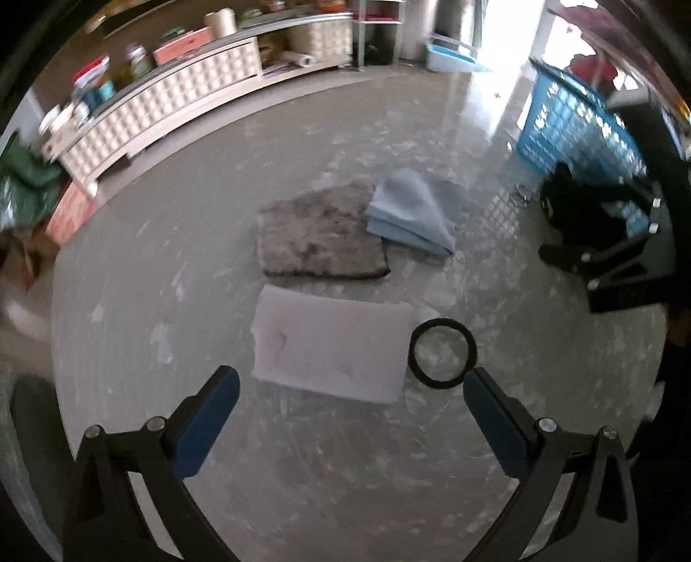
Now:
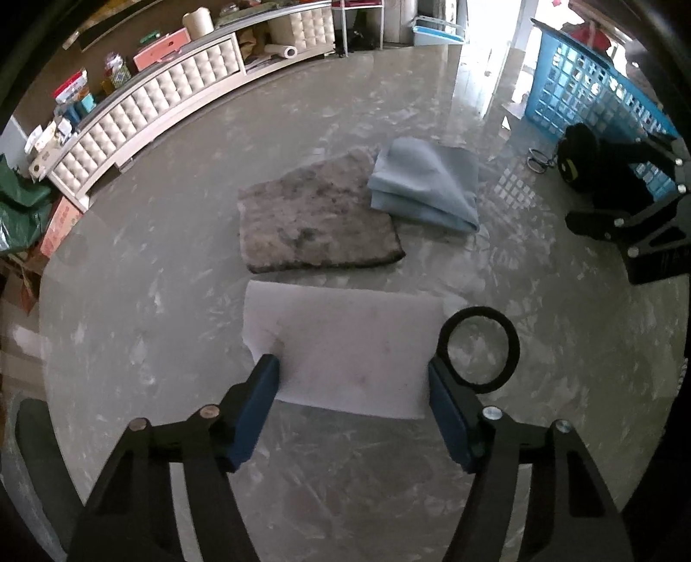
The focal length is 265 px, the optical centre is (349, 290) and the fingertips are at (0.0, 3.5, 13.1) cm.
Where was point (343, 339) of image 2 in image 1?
[335, 334]
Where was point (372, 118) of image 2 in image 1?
[376, 148]
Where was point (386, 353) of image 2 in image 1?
[368, 351]
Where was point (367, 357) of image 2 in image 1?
[353, 353]
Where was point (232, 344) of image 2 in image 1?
[245, 333]
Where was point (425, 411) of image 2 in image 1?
[397, 398]
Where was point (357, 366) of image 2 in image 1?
[344, 359]
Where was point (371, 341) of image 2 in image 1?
[357, 337]
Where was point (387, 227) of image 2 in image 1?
[378, 247]
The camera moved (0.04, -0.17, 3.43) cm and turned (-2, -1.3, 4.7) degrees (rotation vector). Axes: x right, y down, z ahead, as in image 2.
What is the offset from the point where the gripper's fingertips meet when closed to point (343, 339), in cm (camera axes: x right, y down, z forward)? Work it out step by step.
In image 1: (335, 334)
Lens distortion: small
Corrected for the turn = (335, 334) rotated by (2, 1.3, -4.7) degrees = (344, 325)
Disparity in y = 325 - 339 = -14 px
Pixels from centre = 325 - 290 = 35 px
Depth = (focal length * move down - pixels from centre * move ahead) / disparity = (265 * (-0.17) - 35 * 3.43) / (-14) = (-45.05 - 120.05) / (-14) = -165.1 / (-14) = 11.8 cm
Right of the camera = (x - centre x) * depth / focal length = (343 - 349) * 11.8 / 265 = -0.3 cm
Down from the camera = (y - centre y) * depth / focal length = (339 - 290) * 11.8 / 265 = 2.2 cm
From the fingertips = (right, down, depth) - fingertips = (-0.3, 2.2, 11.8) - (0.0, 3.5, 13.1) = (-0.3, -1.3, -1.3) cm
Between the fingers? maybe
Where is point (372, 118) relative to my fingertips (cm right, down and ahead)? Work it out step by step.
In image 1: (376, 148)
Lens distortion: too large to triangulate
Estimated depth ~ 19.6 cm
Right of the camera ~ 2.0 cm
Down from the camera ~ -15.0 cm
From the fingertips = (right, down, depth) - fingertips = (2.0, -15.0, 19.6) - (0.0, 3.5, 13.1) = (2.0, -18.5, 6.5) cm
Between the fingers? no
